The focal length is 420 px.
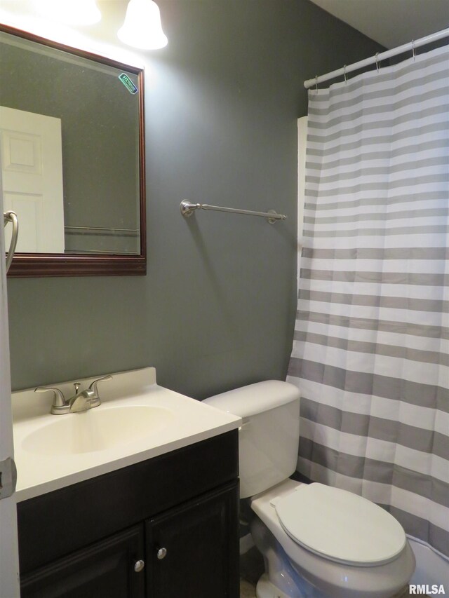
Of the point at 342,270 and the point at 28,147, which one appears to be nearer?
the point at 28,147

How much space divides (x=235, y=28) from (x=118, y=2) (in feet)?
1.79

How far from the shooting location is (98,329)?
140 cm

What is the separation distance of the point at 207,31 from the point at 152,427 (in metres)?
1.48

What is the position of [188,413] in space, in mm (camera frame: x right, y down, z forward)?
(-110, 347, 1269)

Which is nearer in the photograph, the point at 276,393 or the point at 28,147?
the point at 28,147

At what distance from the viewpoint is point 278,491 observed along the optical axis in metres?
1.64

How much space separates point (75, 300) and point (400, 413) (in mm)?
1288

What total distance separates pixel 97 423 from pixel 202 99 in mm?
1239

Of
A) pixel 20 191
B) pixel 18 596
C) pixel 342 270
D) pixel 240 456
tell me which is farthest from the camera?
pixel 342 270

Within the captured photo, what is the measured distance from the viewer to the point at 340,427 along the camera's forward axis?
1796 millimetres

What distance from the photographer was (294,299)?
204 cm

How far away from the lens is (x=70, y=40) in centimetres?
127

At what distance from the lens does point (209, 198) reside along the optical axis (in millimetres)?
1667

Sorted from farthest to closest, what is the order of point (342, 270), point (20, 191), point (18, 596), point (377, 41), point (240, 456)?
point (377, 41) → point (342, 270) → point (240, 456) → point (20, 191) → point (18, 596)

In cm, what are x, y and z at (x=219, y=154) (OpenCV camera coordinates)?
(-2, -58, 169)

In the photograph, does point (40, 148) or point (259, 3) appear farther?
point (259, 3)

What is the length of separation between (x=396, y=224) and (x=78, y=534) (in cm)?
149

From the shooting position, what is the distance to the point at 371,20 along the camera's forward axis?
2.13 meters

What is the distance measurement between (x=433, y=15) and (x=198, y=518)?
8.28 feet

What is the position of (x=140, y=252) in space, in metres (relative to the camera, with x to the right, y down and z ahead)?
(-0.29, -0.16, 1.46)

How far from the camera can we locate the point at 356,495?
157cm

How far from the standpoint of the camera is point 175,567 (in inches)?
43.8
